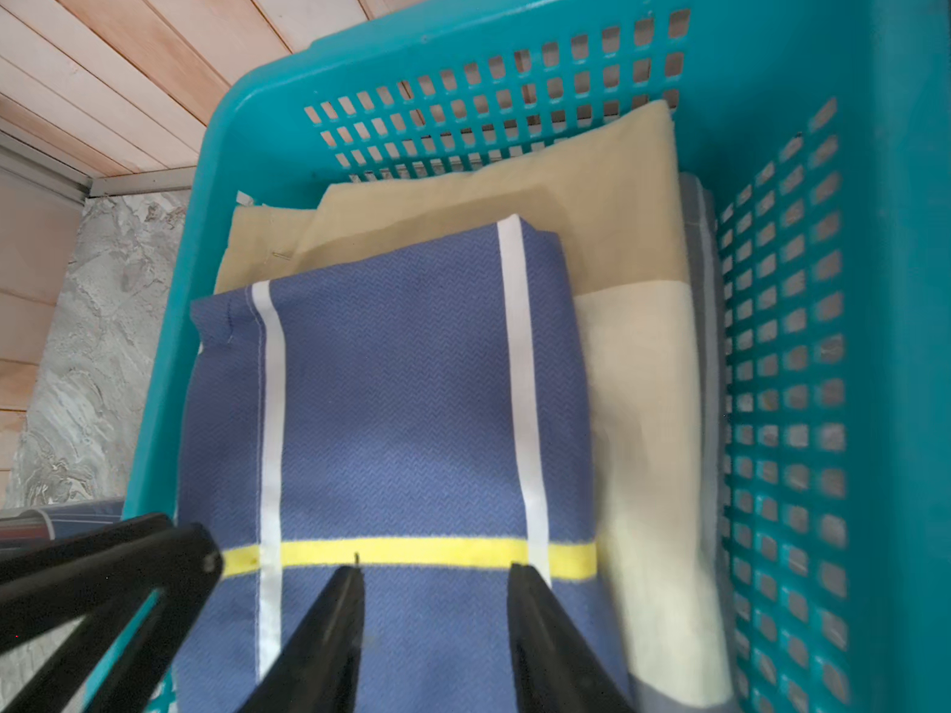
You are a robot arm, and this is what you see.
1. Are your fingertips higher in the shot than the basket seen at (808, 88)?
No.
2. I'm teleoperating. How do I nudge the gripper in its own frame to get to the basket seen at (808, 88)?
Right 10.5 centimeters / up 10.0 centimeters / forward 7.8 centimeters.
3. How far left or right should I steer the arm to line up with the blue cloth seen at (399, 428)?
Left 1.7 centimeters.
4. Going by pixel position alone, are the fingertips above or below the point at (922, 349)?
Below.
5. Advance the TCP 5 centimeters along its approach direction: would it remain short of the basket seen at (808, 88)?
Yes.
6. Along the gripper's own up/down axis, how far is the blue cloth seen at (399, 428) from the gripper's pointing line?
Up 0.4 centimeters.
